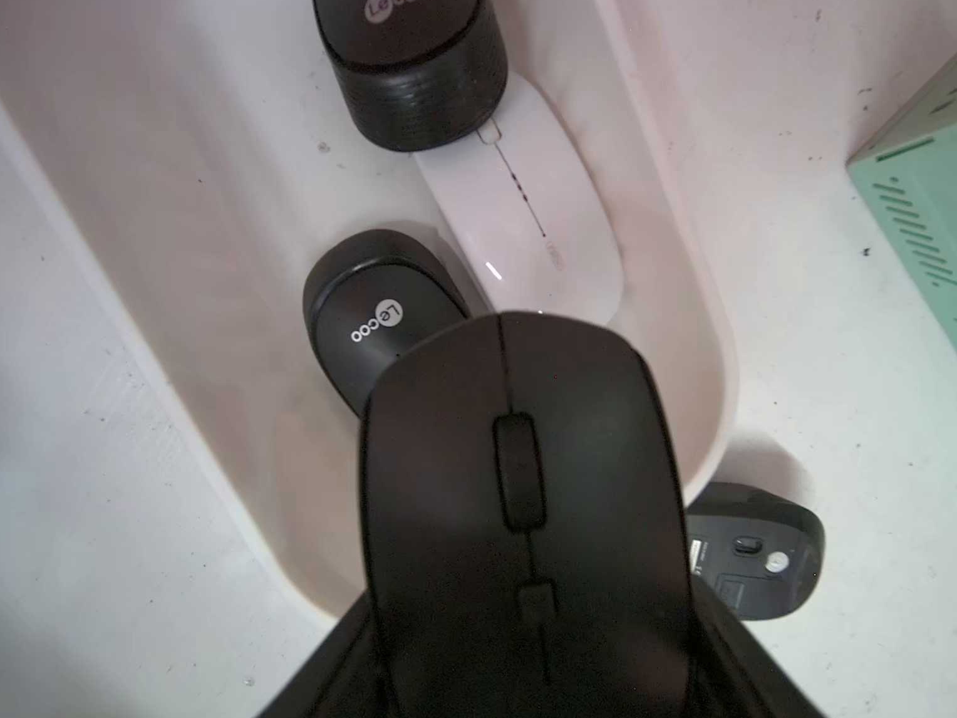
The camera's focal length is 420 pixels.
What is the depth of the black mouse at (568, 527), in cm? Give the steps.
True size ≈ 5.7 cm
Edge pixels: (362, 535), (684, 524)
Apparent size = √((684 − 362)² + (535 − 524)²) = 322 px
Distance from the camera = focal length × true size ÷ apparent size = 420 × 5.7 ÷ 322 = 7.4 cm
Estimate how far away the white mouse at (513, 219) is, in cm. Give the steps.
True size ≈ 5.5 cm
Edge pixels: (460, 246), (590, 182)
Apparent size = √((590 − 460)² + (246 − 182)²) = 145 px
Distance from the camera = focal length × true size ÷ apparent size = 420 × 5.5 ÷ 145 = 15.9 cm
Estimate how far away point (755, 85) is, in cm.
19.5
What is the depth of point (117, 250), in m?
0.119
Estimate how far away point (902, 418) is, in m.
0.226
